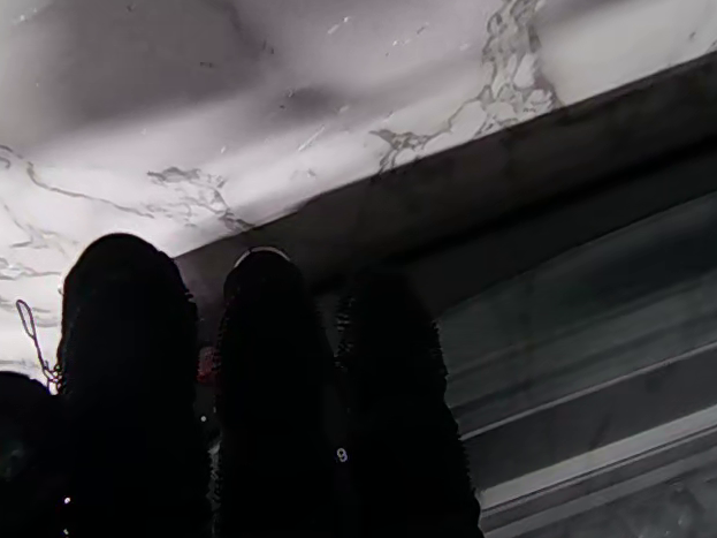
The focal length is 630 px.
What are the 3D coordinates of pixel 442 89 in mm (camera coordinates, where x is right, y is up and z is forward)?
(23, 52, 190)

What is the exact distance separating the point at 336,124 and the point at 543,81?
6.8 cm

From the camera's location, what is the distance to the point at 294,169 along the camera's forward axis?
0.636ft

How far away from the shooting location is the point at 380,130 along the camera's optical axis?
0.194 m

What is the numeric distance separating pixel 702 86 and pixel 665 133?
0.075 ft

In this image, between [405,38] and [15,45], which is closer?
[15,45]

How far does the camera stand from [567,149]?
0.243m

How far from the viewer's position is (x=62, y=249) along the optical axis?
7.12 inches

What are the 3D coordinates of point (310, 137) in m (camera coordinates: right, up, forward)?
(-0.015, 0.038, 0.185)

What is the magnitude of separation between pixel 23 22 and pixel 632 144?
0.716 ft

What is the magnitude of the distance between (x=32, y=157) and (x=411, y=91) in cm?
10.5

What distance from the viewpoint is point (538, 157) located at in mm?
240

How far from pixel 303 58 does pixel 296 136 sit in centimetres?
2.7

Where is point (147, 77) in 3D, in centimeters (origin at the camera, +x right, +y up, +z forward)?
(-5.0, 4.5, 14.6)

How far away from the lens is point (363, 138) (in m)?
0.194

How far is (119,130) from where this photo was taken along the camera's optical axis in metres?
0.155

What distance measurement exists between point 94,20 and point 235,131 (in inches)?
1.95

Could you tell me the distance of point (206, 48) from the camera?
0.147 meters

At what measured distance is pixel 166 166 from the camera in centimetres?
17.2
